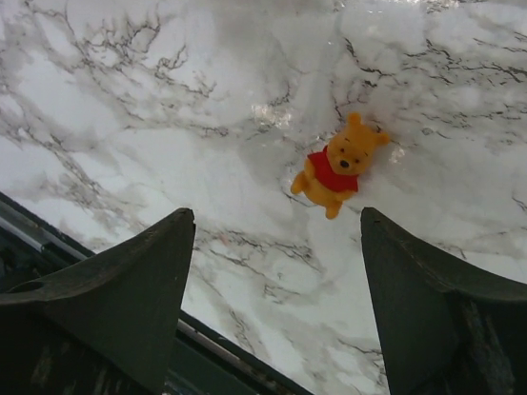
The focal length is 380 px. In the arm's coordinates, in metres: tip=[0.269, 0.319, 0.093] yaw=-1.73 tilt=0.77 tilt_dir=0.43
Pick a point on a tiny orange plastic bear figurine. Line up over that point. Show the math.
Tiny orange plastic bear figurine: at (341, 165)
Going straight down, the gripper lands at: (327, 183)
Error right in the image: about 0.007 m
Error up in the image: about 0.010 m
Image right, in the arm's axes = (cos(yaw), sin(yaw)) = (cos(-1.73), sin(-1.73)) = (-0.159, -0.987)
Image up, in the arm's axes = (-sin(yaw), cos(yaw)) = (0.987, -0.159)
Move = error right * image right + error up * image up = 0.007 * (-0.159, -0.987) + 0.010 * (0.987, -0.159) = (0.009, -0.008) m
New position = tip + move = (0.269, 0.319) + (0.009, -0.008) = (0.278, 0.311) m
Distance to move = sqrt(0.009^2 + (-0.008)^2) = 0.012 m
Lined up before the move (within 0.02 m)? 0.012 < 0.02, so yes
